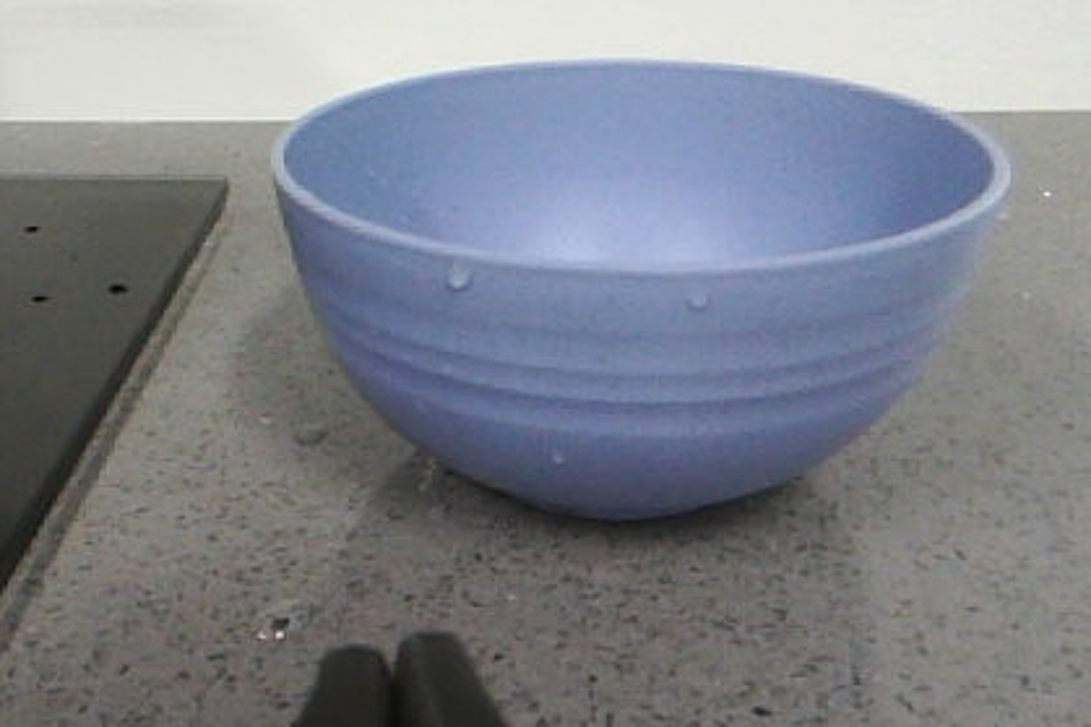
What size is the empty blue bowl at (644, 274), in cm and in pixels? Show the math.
Physical span ≈ 12.0 cm
Opposite edges: (305, 290), (959, 290)
Span in the image = 959 − 305 = 654 px
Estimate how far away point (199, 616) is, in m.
0.248
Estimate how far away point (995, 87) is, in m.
0.570
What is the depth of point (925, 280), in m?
0.212
